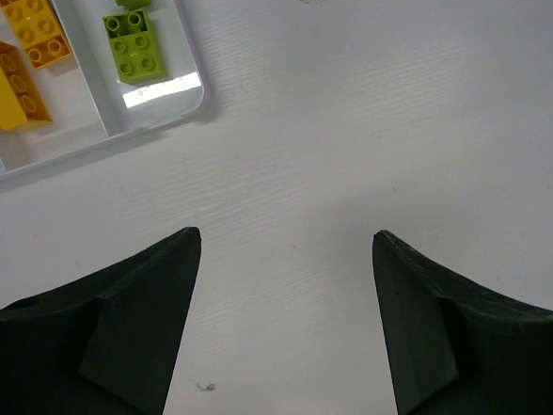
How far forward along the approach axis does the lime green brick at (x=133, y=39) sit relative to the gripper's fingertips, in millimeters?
176 mm.

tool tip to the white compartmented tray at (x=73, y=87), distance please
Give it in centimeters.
24.3 cm.

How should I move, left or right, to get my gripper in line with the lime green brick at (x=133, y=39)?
Left.

